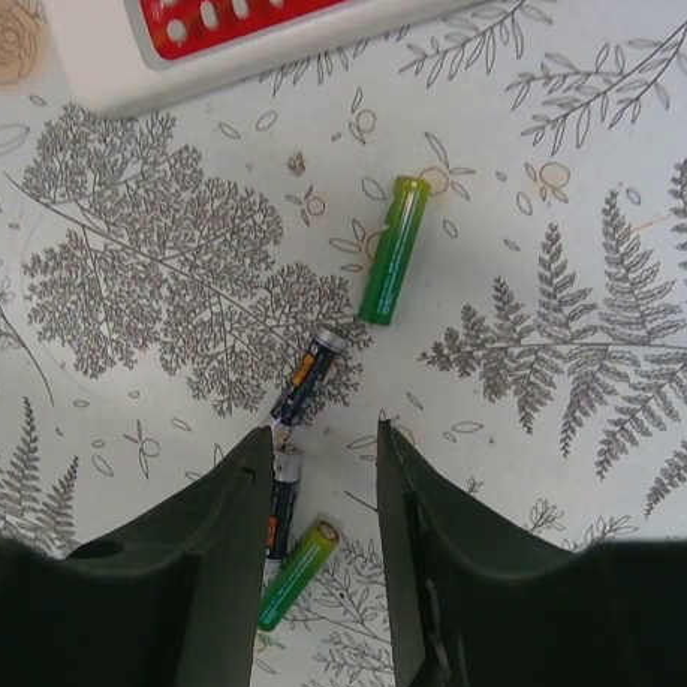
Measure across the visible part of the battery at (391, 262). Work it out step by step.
Real size ≈ 4.2 cm
Opposite edges: (374, 324), (415, 178)
Size in pixels = √((415 - 374)² + (324 - 178)²) = 152 px
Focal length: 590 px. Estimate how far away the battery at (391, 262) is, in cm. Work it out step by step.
Distance = focal length · real size / size in pixels = 590 · 4.2 / 152 = 16.3 cm
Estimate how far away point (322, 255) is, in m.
0.181
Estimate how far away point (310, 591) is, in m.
0.203
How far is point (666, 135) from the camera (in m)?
0.158
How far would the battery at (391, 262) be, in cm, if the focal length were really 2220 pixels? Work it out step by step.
Distance = focal length · real size / size in pixels = 2220 · 4.2 / 152 = 61.3 cm
